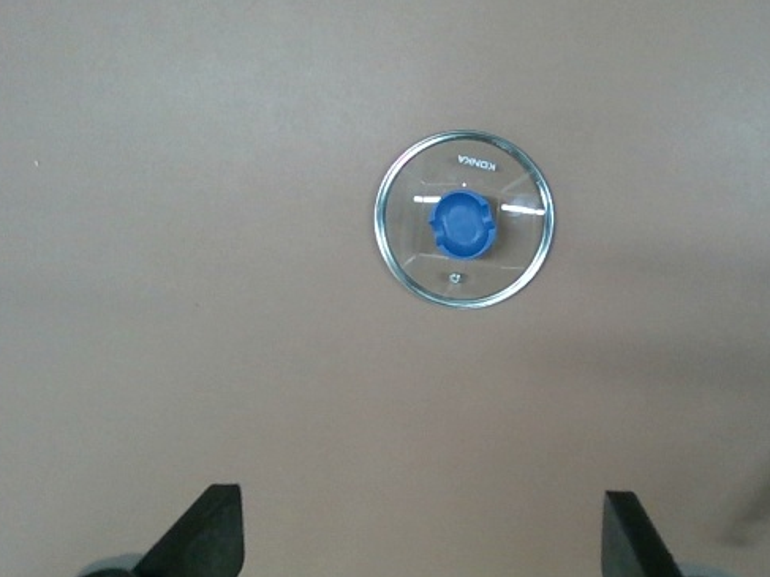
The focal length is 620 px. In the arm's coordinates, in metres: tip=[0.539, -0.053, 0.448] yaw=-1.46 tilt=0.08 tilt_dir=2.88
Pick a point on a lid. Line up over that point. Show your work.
Lid: pixel (465, 220)
Where the gripper would land: (465, 283)
Gap right in the image ≈ 0.003 m
Gap up in the image ≈ 0.064 m
Image right, in the arm's axes = (cos(yaw), sin(yaw)) = (cos(-1.46), sin(-1.46)) = (0.111, -0.994)
Image up, in the arm's axes = (-sin(yaw), cos(yaw)) = (0.994, 0.111)
Move = gap right · image right + gap up · image up = 0.003 · (0.111, -0.994) + 0.064 · (0.994, 0.111) = (0.064, 0.004) m
Goal = tip + move = (0.539, -0.053) + (0.064, 0.004) = (0.603, -0.049) m
Length of the move = √(0.064² + 0.004²) = 0.064 m
Lined up already (within 0.02 m)? 0.064 ≥ 0.02, so no
